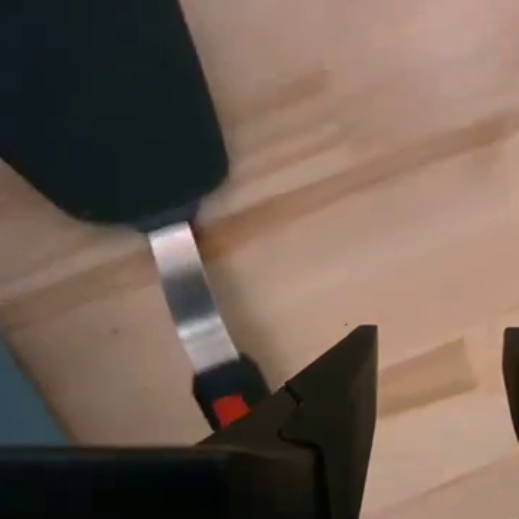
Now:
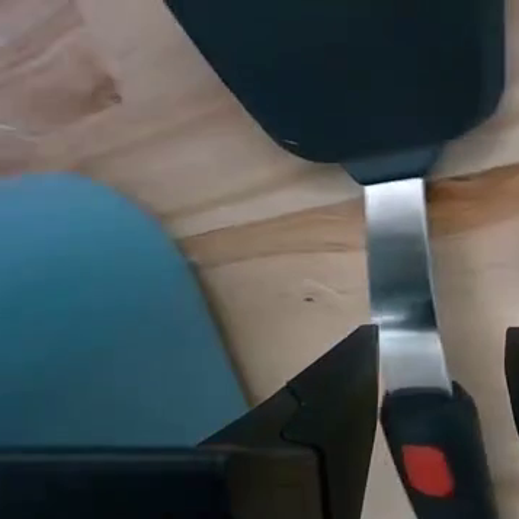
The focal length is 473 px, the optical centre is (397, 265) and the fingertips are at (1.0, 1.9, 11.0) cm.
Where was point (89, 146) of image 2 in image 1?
out of view
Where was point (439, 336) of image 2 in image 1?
[225, 326]
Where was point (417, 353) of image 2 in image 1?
[213, 340]
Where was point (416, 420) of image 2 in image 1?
[218, 383]
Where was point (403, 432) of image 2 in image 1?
[210, 392]
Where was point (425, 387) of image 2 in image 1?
[223, 361]
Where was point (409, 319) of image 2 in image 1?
[202, 320]
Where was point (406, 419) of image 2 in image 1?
[211, 384]
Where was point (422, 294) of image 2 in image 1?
[208, 301]
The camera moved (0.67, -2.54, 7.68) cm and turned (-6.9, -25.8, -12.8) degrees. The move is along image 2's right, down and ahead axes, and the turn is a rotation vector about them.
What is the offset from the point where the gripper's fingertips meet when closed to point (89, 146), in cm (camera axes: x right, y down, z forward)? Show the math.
Match in image 1: out of view, so can't triangulate
Depth ≈ 15.7 cm
Right of the camera ≈ -10.4 cm
Down from the camera ≈ -4.0 cm
From the fingertips = (right, down, depth) − fingertips = (-10.4, -4.0, 15.7) − (1.0, 1.9, 11.0) = (-11.4, -5.9, 4.7) cm
Between the fingers? no
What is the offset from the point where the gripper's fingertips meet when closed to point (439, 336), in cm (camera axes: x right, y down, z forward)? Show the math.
Match in image 1: (225, 326)
Lens distortion: small
Corrected for the turn = (225, 326) rotated by (6.9, 25.8, 12.8) degrees = (442, 252)
Disparity in y = 252 − 336 = -84 px
Pixels from centre = 252 − 265 = -13 px
Depth = (focal length × move down − pixels from centre × move ahead) ÷ disparity = (473 × (-2.54) − (-13) × 7.68) ÷ (-84) = (-1201.42 − (-99.84)) ÷ (-84) = -1101.58 ÷ (-84) = 13.1 cm
Right of the camera = (x − centre x) × depth ÷ focal length = (439 − 397) × 13.1 ÷ 473 = 1.2 cm
Down from the camera = (y − centre y) × depth ÷ focal length = (336 − 265) × 13.1 ÷ 473 = 2.0 cm
From the fingertips = (right, down, depth) − fingertips = (1.2, 2.0, 13.1) − (1.0, 1.9, 11.0) = (0.2, 0.1, 2.1) cm
Between the fingers? no
